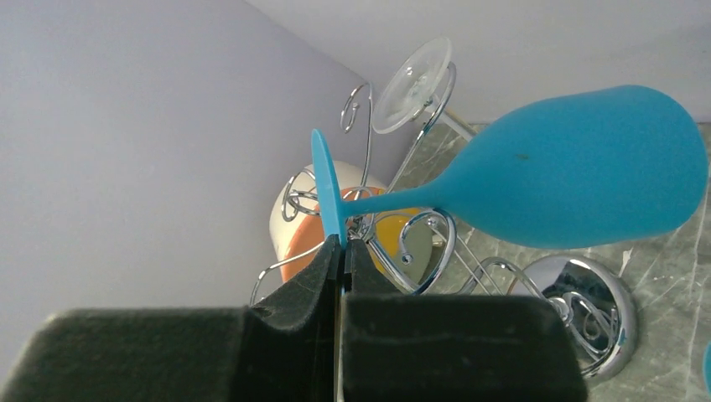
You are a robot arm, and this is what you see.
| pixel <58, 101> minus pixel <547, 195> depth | 0.40 m |
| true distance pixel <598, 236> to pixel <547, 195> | 0.03 m |
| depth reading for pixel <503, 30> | 0.42 m |
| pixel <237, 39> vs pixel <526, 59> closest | pixel <526, 59> |
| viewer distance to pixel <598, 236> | 0.17 m |
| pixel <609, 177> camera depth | 0.15 m |
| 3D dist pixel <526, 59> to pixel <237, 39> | 0.50 m |
